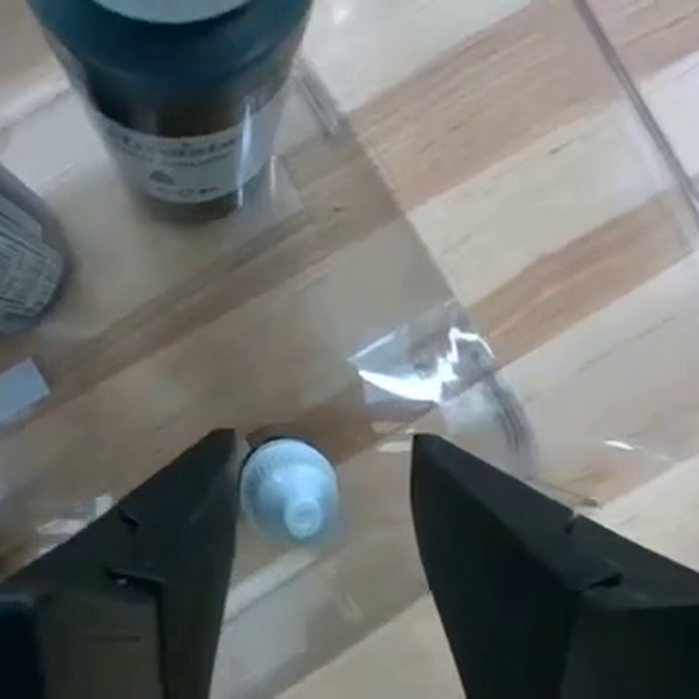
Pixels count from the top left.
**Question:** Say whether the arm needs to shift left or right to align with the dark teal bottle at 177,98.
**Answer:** That's left.

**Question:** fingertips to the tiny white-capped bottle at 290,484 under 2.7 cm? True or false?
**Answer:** true

